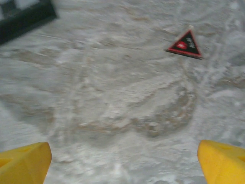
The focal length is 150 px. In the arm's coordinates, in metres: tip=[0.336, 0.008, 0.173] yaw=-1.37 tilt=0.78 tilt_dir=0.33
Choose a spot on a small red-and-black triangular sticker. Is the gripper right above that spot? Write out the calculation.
Small red-and-black triangular sticker: at (186, 44)
Where the gripper would land: (137, 145)
Error right in the image ≈ 0.099 m
Error up in the image ≈ 0.171 m
Image right, in the arm's axes = (cos(yaw), sin(yaw)) = (cos(-1.37), sin(-1.37)) = (0.199, -0.980)
Image up, in the arm's axes = (-sin(yaw), cos(yaw)) = (0.980, 0.199)
Move = error right × image right + error up × image up = 0.099 × (0.199, -0.980) + 0.171 × (0.980, 0.199) = (0.187, -0.063) m
Goal = tip + move = (0.336, 0.008) + (0.187, -0.063) = (0.523, -0.055) m
Distance to move = √(0.187² + (-0.063)²) = 0.197 m
Lined up (within 0.02 m)? 0.197 ≥ 0.02, so no
